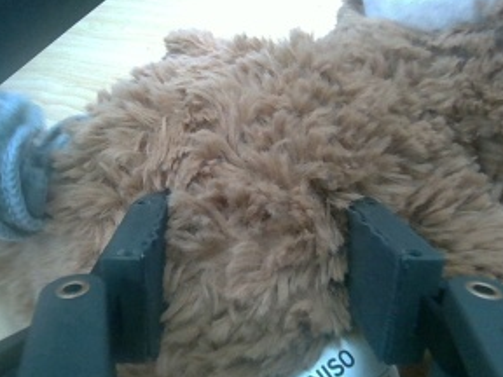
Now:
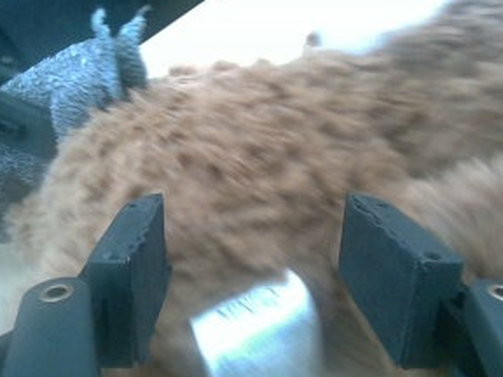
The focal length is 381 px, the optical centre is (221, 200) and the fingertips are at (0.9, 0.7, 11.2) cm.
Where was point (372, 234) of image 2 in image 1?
[360, 233]
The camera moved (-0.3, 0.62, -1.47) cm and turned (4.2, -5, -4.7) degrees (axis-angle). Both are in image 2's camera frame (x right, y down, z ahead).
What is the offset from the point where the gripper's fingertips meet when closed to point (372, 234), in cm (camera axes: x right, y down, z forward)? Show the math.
Same point in image 1: (360, 233)
Lens distortion: small
With the camera's turn undone = (360, 233) rotated by (-4.2, 5, 4.7) degrees = (396, 276)
Disparity in y = 276 − 234 = 42 px
Pixels from centre = 276 − 200 = 76 px
Depth = (focal length × move down − pixels from centre × move ahead) / disparity = (381 × 0.62 − 76 × (-1.47)) / 42 = (236.22 − (-111.72)) / 42 = 347.94 / 42 = 8.3 cm
Right of the camera = (x − centre x) × depth / focal length = (372 − 221) × 8.3 / 381 = 3.3 cm
Down from the camera = (y − centre y) × depth / focal length = (234 − 200) × 8.3 / 381 = 0.7 cm
From the fingertips = (right, down, depth) − fingertips = (3.3, 0.7, 8.3) − (0.9, 0.7, 11.2) = (2.4, 0.0, -2.9) cm
Is that point where the fingertips would close? maybe
